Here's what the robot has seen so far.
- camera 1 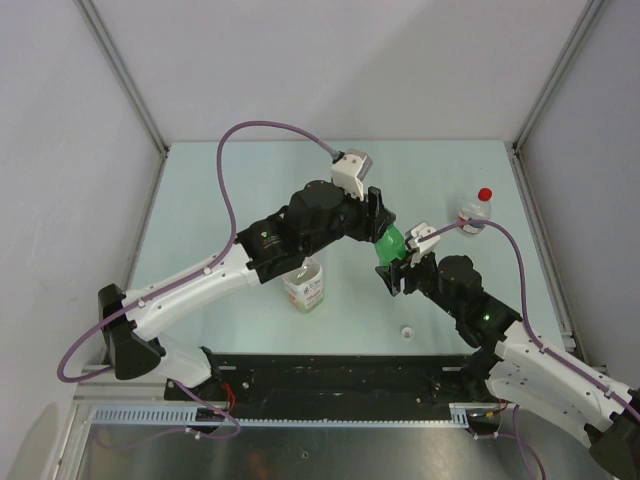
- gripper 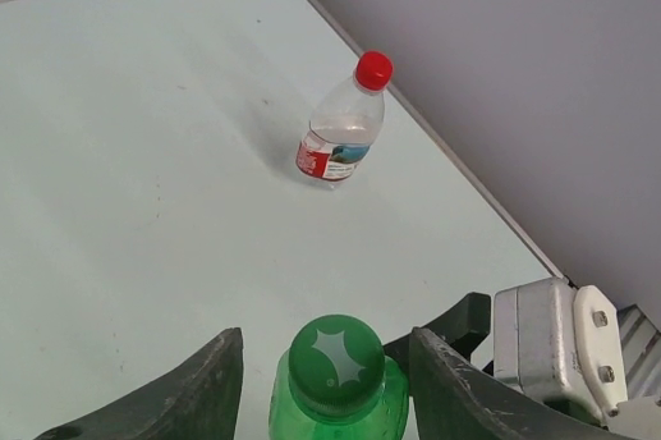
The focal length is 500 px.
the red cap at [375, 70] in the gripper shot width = 0.031 m
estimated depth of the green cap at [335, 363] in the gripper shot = 0.152 m
